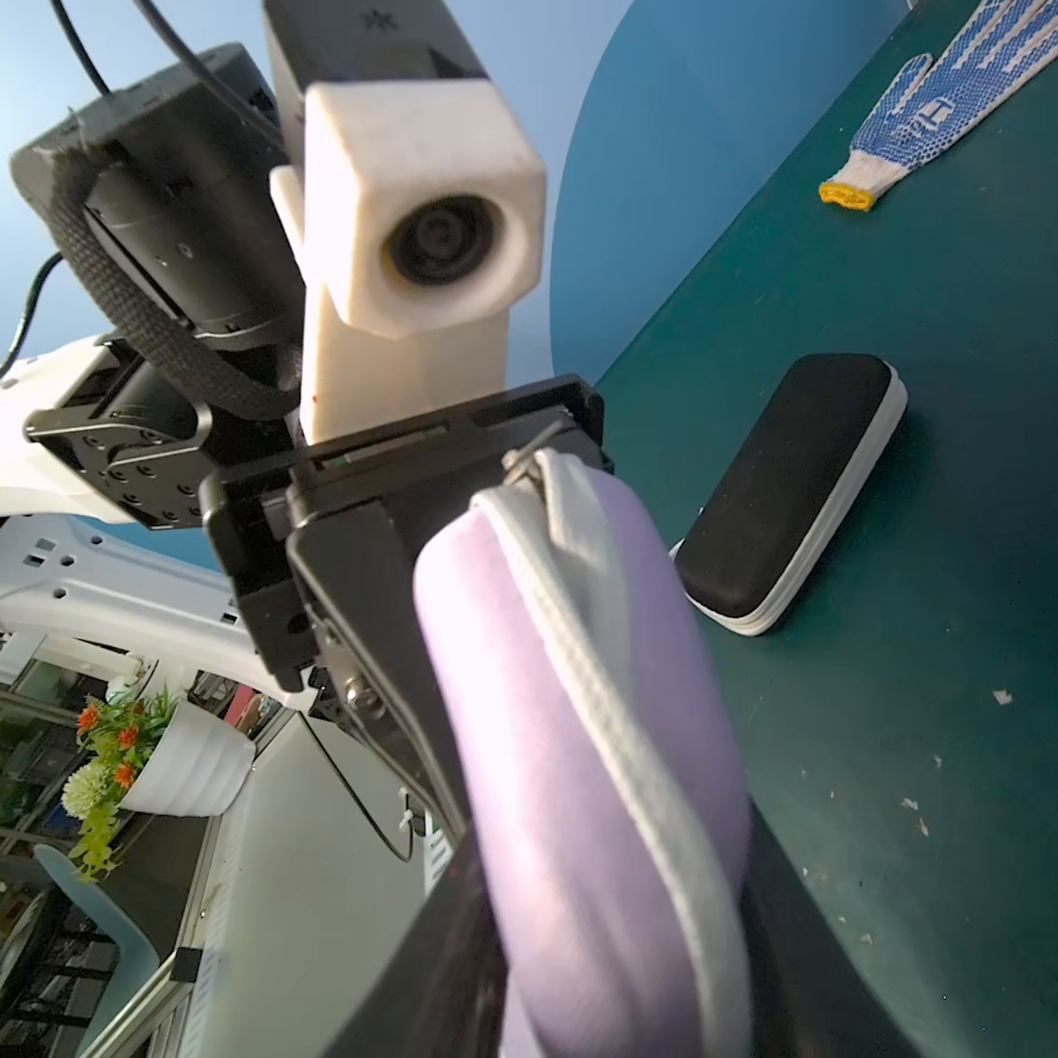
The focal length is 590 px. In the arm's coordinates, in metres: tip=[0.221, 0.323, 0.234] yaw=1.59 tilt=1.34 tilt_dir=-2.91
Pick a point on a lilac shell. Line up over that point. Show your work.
Lilac shell: pixel (562, 732)
Going straight down, the gripper lands at: (1013, 1015)
Offset right in the picture ≈ 0.023 m, ignoring height (the point only appears left of the landing spot because of the viewpoint)
Offset up in the picture ≈ -0.002 m
Picture right, in the arm's axes = (cos(yaw), sin(yaw)) = (cos(1.59), sin(1.59)) = (-0.019, 1.000)
Picture up, in the arm's axes = (-sin(yaw), cos(yaw)) = (-1.000, -0.019)
Move = offset right × picture right + offset up × picture up = 0.023 × (-0.019, 1.000) + (-0.002) × (-1.000, -0.019) = (0.002, 0.023) m
New position = tip + move = (0.221, 0.323) + (0.002, 0.023) = (0.223, 0.346) m
Length of the move = √(0.002² + 0.023²) = 0.023 m
Lined up to begin with (within 0.02 m)? 0.023 ≥ 0.02, so no
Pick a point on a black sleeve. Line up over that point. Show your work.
Black sleeve: pixel (781, 495)
Going straight down, the gripper lands at: (1013, 1015)
Offset right in the picture ≈ -0.014 m
Offset up in the picture ≈ 0.221 m
Picture right, in the arm's axes = (cos(yaw), sin(yaw)) = (cos(1.59), sin(1.59)) = (-0.019, 1.000)
Picture up, in the arm's axes = (-sin(yaw), cos(yaw)) = (-1.000, -0.019)
Move = offset right × picture right + offset up × picture up = -0.014 × (-0.019, 1.000) + 0.221 × (-1.000, -0.019) = (-0.221, -0.018) m
New position = tip + move = (0.221, 0.323) + (-0.221, -0.018) = (0.000, 0.305) m
Length of the move = √((-0.221)² + (-0.018)²) = 0.222 m
Lined up to begin with (within 0.02 m)? 0.222 ≥ 0.02, so no
